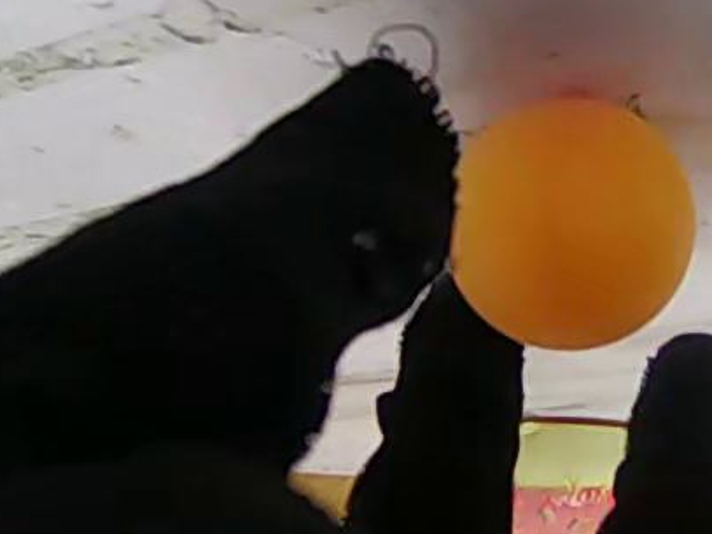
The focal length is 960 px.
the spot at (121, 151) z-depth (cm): 19.4
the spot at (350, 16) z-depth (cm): 14.2
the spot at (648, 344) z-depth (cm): 25.2
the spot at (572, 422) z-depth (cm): 32.9
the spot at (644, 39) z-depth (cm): 13.4
